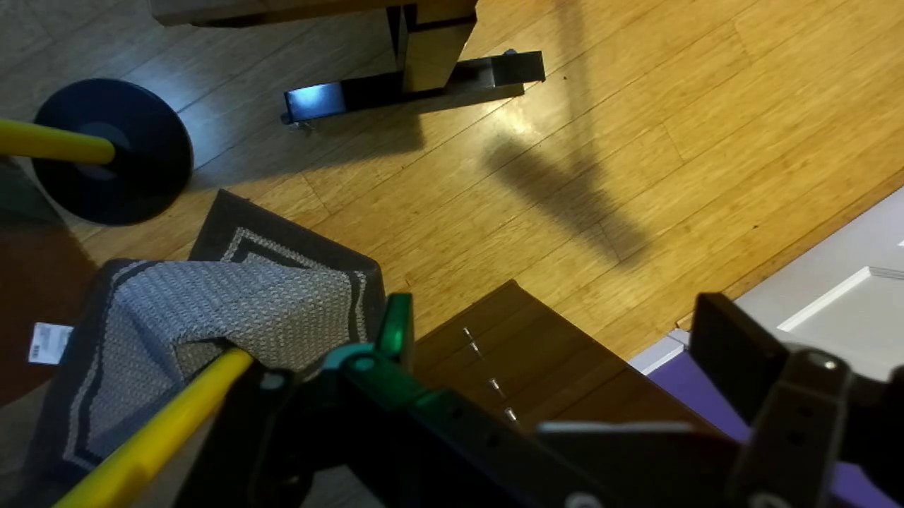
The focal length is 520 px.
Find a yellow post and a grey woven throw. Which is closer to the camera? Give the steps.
Yellow post: at (111, 487), depth ≈ 62.7 cm
Grey woven throw: at (280, 297), depth ≈ 123.2 cm
Compare the depths: 62.7 < 123.2
Closer: yellow post
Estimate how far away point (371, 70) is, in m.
1.352
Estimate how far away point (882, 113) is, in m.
1.510
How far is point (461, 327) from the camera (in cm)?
132.7
